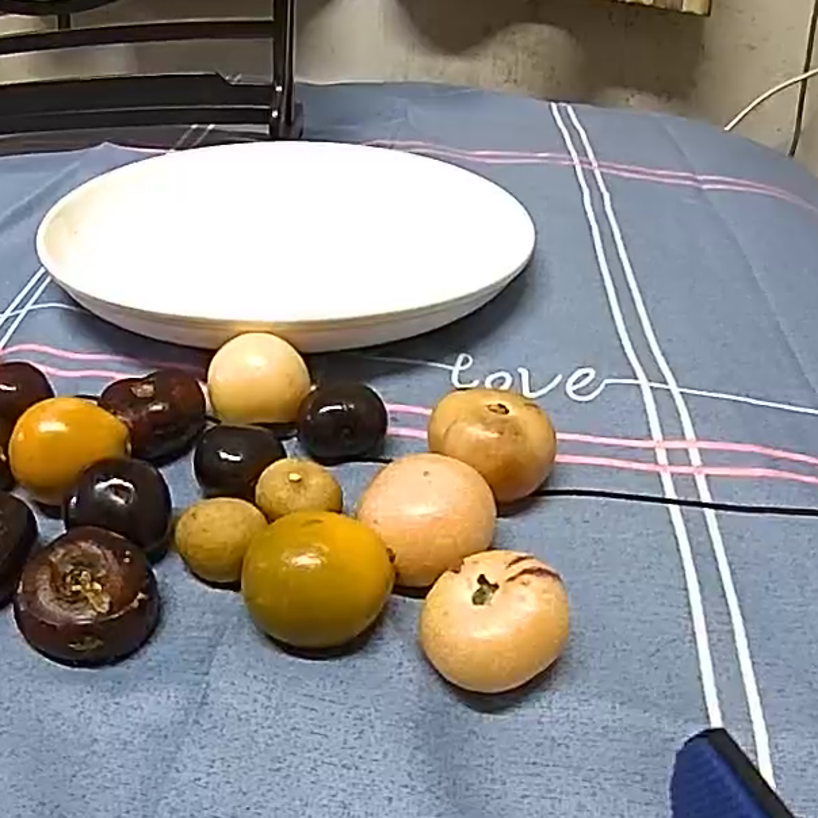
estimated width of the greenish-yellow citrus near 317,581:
0.041 meters
